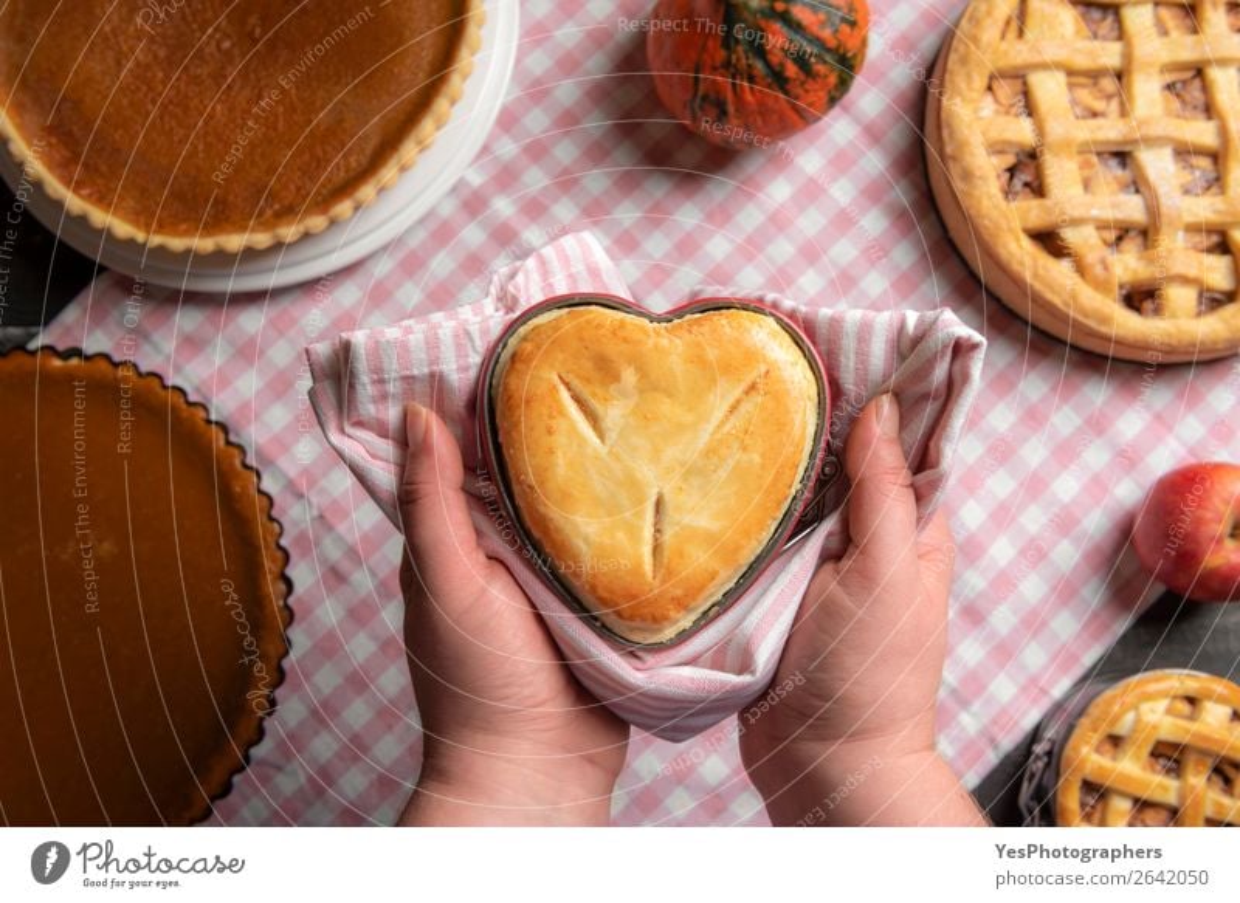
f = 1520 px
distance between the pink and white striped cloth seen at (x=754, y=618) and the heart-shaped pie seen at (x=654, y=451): 7.4 centimetres
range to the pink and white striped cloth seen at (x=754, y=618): 54.5 centimetres
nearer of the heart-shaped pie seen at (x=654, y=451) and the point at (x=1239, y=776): the heart-shaped pie seen at (x=654, y=451)
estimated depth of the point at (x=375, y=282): 66.4 centimetres
